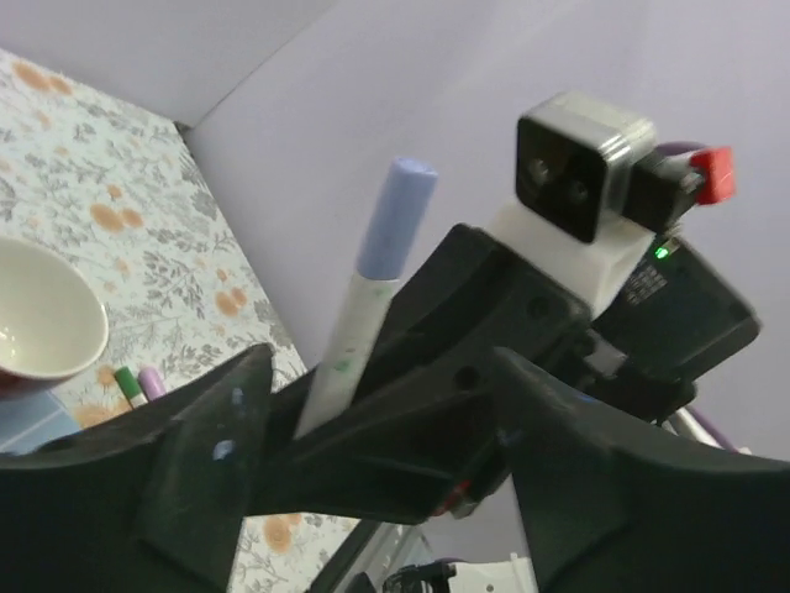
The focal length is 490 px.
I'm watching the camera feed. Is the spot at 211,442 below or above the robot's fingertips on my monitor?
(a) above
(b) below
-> (b)
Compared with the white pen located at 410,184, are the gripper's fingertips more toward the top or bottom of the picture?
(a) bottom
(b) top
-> (a)
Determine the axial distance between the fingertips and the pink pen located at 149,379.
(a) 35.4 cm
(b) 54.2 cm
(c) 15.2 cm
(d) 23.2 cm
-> (c)
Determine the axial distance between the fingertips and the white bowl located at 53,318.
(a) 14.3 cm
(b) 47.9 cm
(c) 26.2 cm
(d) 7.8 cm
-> (a)
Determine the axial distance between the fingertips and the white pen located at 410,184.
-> 1.3 cm
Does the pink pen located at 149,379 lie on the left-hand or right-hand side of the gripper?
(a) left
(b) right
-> (a)
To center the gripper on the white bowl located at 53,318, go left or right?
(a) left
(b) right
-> (a)
